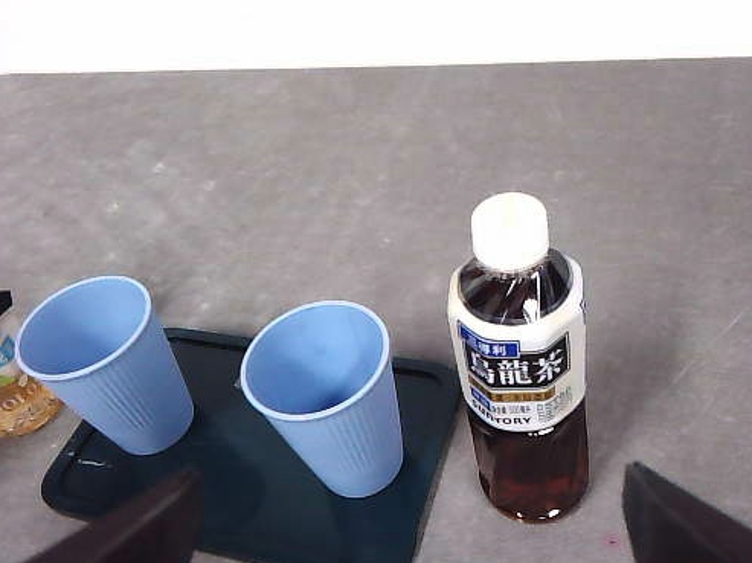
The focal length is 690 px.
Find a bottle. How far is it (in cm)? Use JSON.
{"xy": [516, 308], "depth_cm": 28.1}
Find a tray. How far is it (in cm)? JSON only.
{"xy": [269, 511], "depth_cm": 43.0}
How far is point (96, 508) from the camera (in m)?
0.451
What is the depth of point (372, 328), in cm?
38.5
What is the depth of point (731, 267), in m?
0.502
